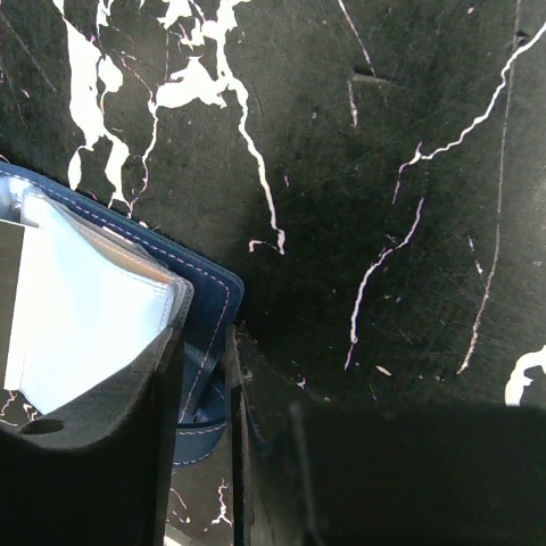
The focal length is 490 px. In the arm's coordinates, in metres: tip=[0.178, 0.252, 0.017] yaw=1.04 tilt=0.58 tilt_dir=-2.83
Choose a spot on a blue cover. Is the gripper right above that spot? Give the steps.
Blue cover: at (217, 284)
Spot straight below the gripper: (205, 331)
Error right in the picture: about 0.004 m
Error up in the picture: about 0.017 m
Picture right, in the arm's axes = (cos(yaw), sin(yaw)) = (cos(1.04), sin(1.04)) = (0.506, 0.862)
Picture up, in the arm's axes = (-sin(yaw), cos(yaw)) = (-0.862, 0.506)
Move = error right * picture right + error up * picture up = 0.004 * (0.506, 0.862) + 0.017 * (-0.862, 0.506) = (-0.013, 0.012) m
Target = tip + move = (0.178, 0.252) + (-0.013, 0.012) = (0.165, 0.264) m
Distance to move = sqrt((-0.013)^2 + 0.012^2) = 0.018 m
Lined up (within 0.02 m)? 0.018 < 0.02, so yes
